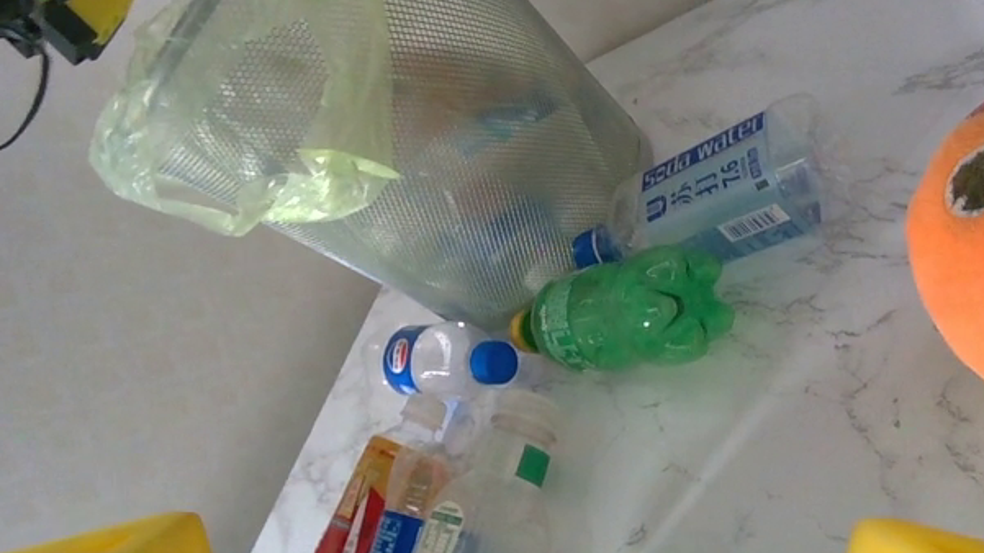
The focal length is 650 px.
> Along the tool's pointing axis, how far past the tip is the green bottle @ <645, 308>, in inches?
8.5 in.
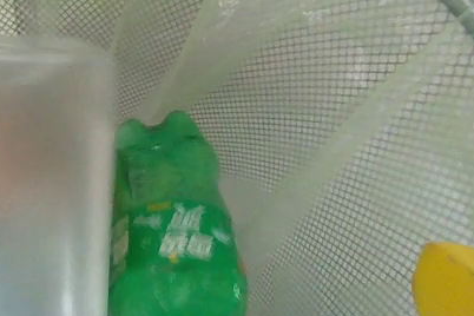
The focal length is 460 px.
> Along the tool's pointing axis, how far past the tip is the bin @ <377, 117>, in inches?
3.2 in.
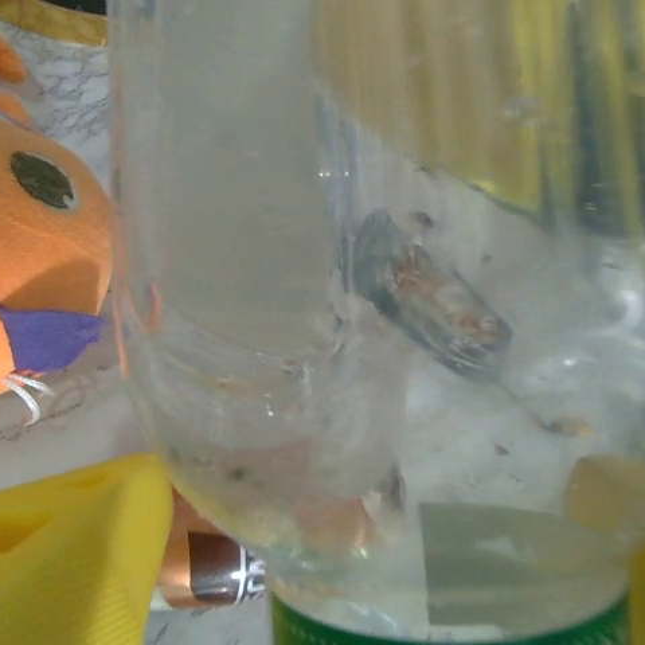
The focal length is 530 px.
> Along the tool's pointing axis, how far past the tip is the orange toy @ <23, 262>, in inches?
2.9 in.
